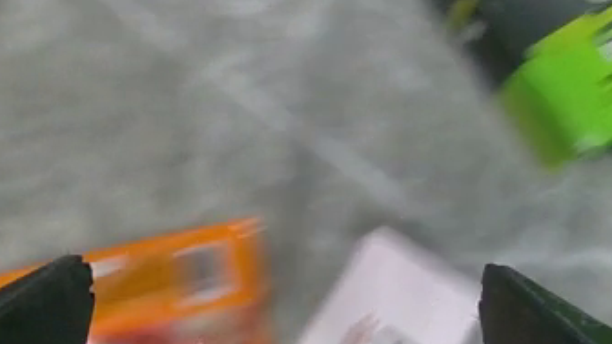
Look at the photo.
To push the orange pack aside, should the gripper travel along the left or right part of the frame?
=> left
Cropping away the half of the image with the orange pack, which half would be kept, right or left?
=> right
